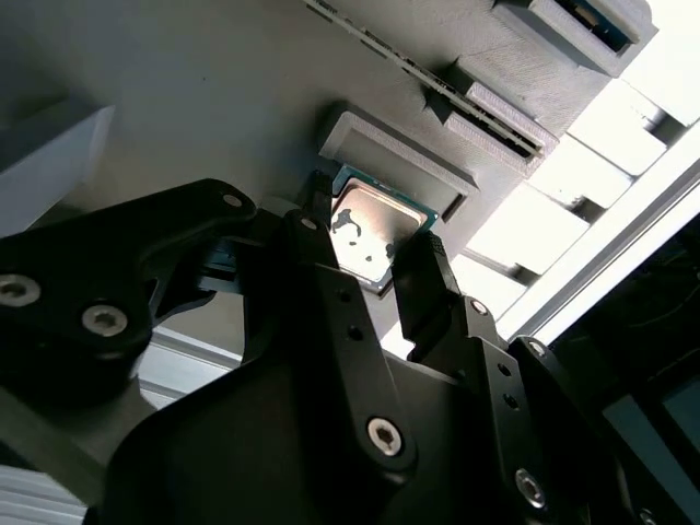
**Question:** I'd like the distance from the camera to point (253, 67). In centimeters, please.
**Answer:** 14.1 centimeters

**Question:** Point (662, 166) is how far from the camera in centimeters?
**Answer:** 17.3 centimeters

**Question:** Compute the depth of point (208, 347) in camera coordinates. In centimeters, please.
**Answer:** 22.5 centimeters

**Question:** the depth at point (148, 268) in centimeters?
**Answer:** 8.2 centimeters

